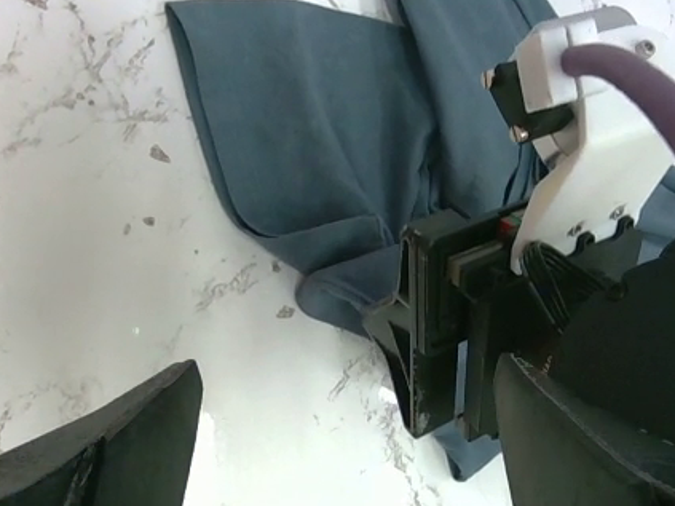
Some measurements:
How far is pixel (489, 225) from me, looking through this camera? Reply in plain English.
Answer: Around 8.4 in.
Find the distance between pixel (303, 235) and the camera. Reply in plain English.
Answer: Estimated at 12.9 in.
Estimate the camera's range to pixel (161, 112). Reply in plain English.
Answer: That's 12.5 in.
Could you estimate how far pixel (219, 284) is from the camera? Reply in plain English.
Answer: I'd estimate 12.8 in.
Give the depth of pixel (332, 120) relative to the camera. Reply in plain English.
Answer: Roughly 14.2 in from the viewpoint.
What's the range from the camera to pixel (195, 146)? Reply in plain English.
Answer: Its depth is about 12.8 in.
